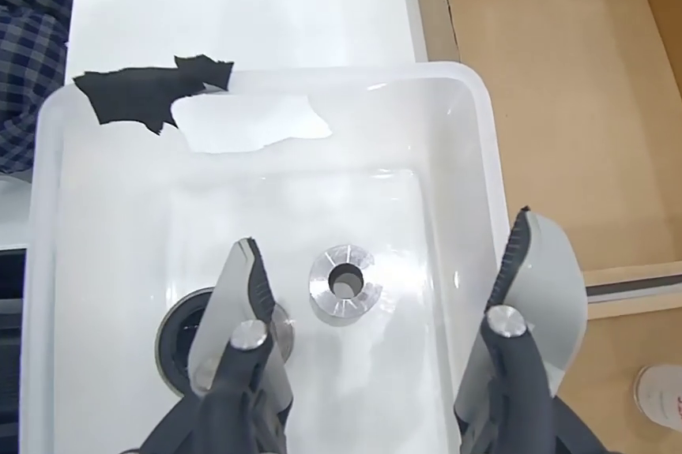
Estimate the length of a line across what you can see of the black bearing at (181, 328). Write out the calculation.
Actual span: about 4.0 cm
Edge pixels: (169, 386), (188, 295)
Span in the image = sqrt((188 - 169)^2 + (386 - 295)^2) = 93 px
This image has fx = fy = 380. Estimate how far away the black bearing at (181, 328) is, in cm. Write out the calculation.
Depth = focal length * actual span / span in the image = 380 * 4.0 / 93 = 16.3 cm
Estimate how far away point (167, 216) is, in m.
0.243
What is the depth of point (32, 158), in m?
0.418
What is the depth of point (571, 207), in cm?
26.3
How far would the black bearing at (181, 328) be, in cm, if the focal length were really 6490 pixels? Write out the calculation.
Depth = focal length * actual span / span in the image = 6490 * 4.0 / 93 = 279.1 cm
